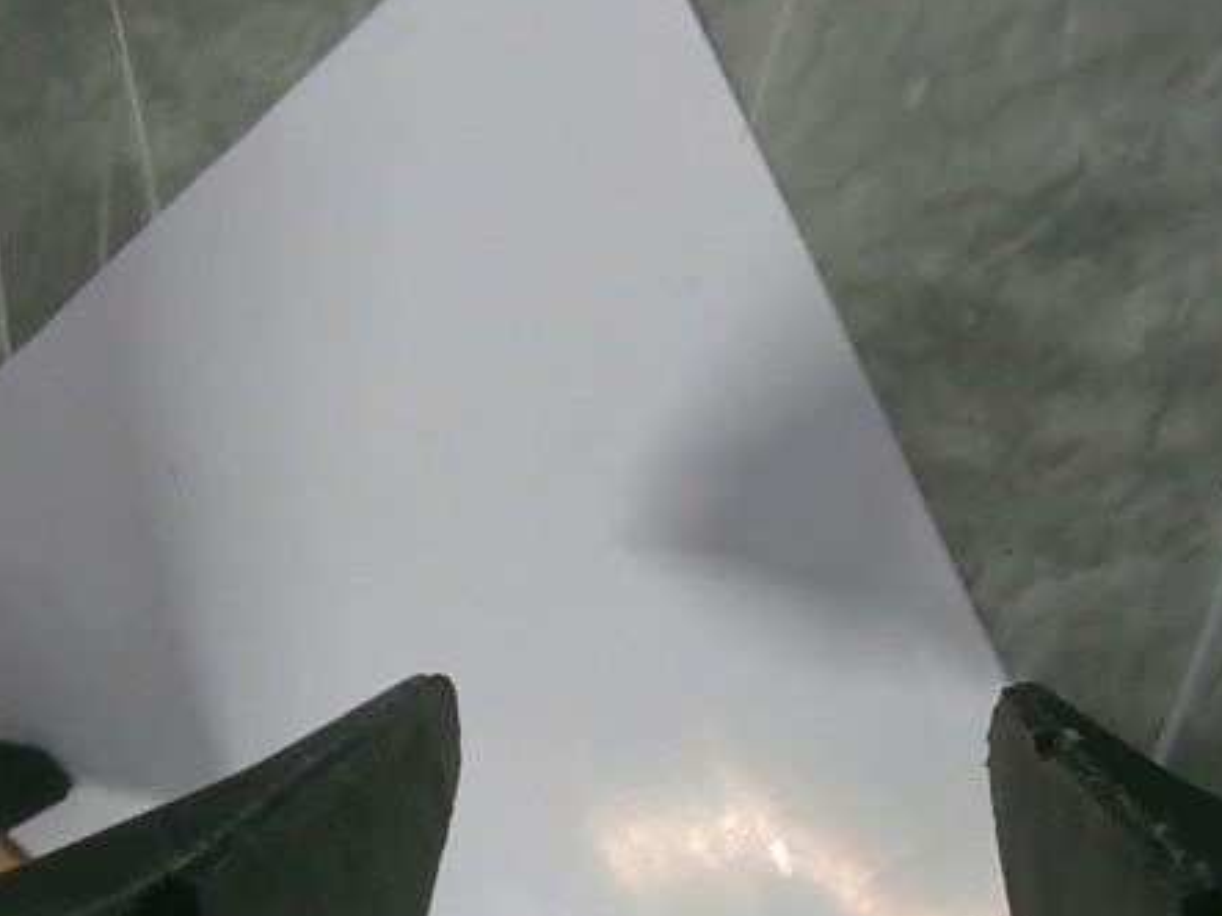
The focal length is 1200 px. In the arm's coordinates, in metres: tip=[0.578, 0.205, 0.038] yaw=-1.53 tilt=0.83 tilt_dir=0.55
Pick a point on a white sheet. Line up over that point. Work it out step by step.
White sheet: at (442, 417)
Going straight down, the gripper lands at: (803, 667)
Offset right in the image ~ -0.063 m
Offset up in the image ~ 0.034 m
Image right, in the arm's axes = (cos(yaw), sin(yaw)) = (cos(-1.53), sin(-1.53)) = (0.041, -0.999)
Image up, in the arm's axes = (-sin(yaw), cos(yaw)) = (0.999, 0.041)
Move = offset right * image right + offset up * image up = -0.063 * (0.041, -0.999) + 0.034 * (0.999, 0.041) = (0.031, 0.064) m
Target = tip + move = (0.578, 0.205) + (0.031, 0.064) = (0.609, 0.269) m
Length of the move = sqrt(0.031**2 + 0.064**2) = 0.071 m
Lined up before the move (within 0.02 m)? 0.071 >= 0.02, so no
